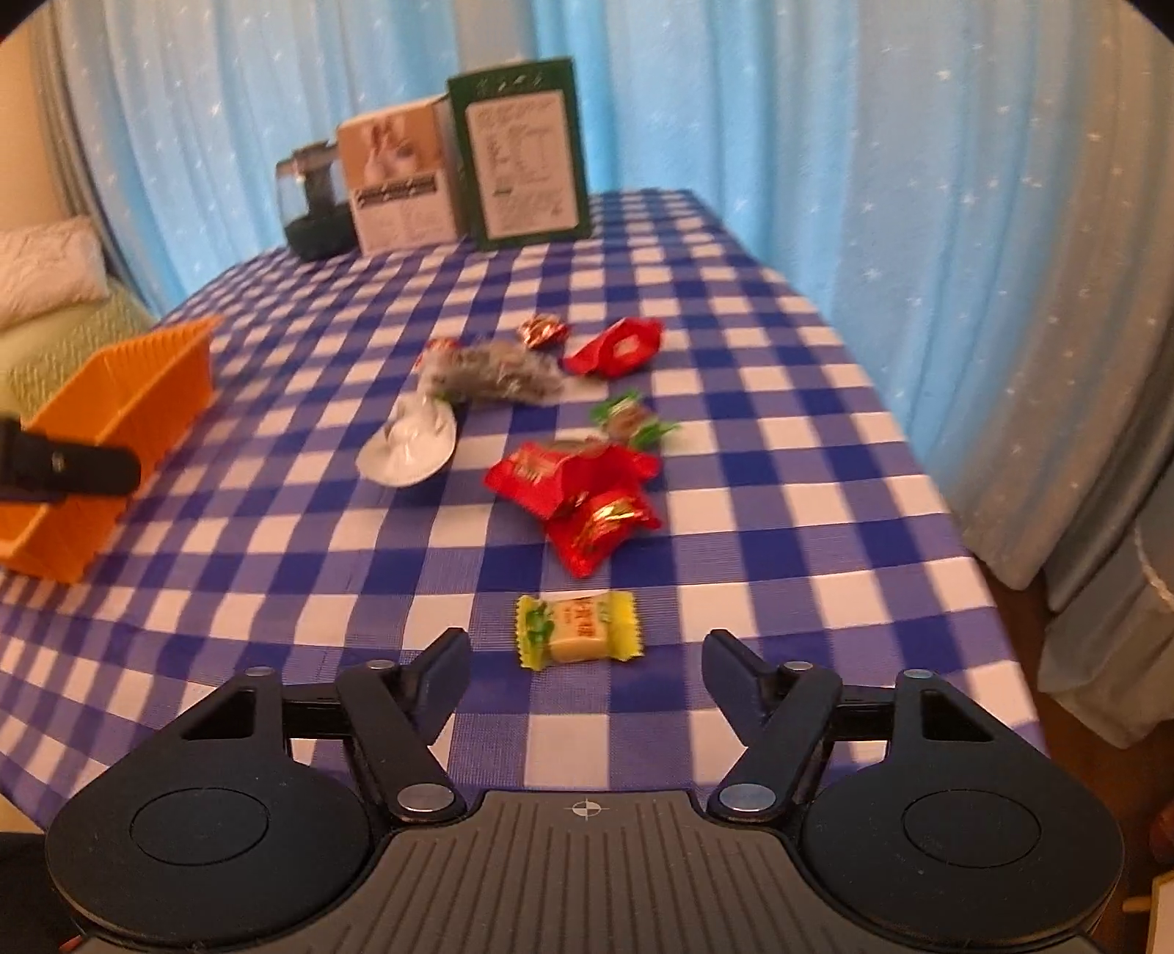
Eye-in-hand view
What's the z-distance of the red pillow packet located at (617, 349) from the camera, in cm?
Around 32.6 centimeters.
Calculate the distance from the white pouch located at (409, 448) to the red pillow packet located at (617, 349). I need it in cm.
Just about 14.1 centimeters.
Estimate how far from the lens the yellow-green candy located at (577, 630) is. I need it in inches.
It's 7.8 inches away.
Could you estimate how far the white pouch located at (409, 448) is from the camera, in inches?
10.3 inches from the camera.
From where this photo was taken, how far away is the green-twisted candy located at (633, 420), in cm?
I'd estimate 27.9 centimeters.
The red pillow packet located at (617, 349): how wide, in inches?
Somewhere near 1.2 inches.
